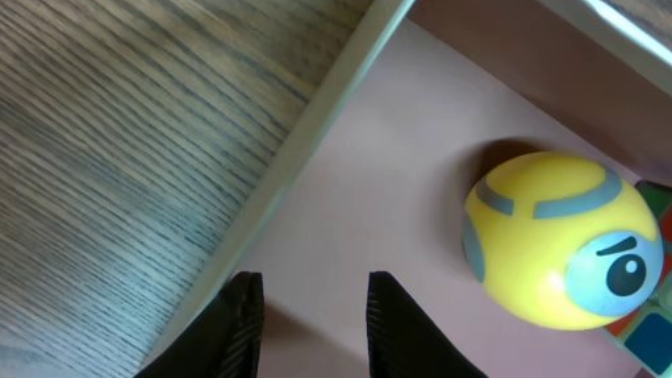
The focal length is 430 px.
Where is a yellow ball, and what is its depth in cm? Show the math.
Pixel: (563, 245)
Opposite edges: (563, 154), (563, 328)
Span in the image = 328 - 154 = 174 px
Physical span ≈ 5.4 cm
Depth = focal length · physical span / span in the image = 430 · 5.4 / 174 = 13.3 cm
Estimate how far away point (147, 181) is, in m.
0.173
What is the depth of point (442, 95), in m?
0.168
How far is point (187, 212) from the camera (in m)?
0.176
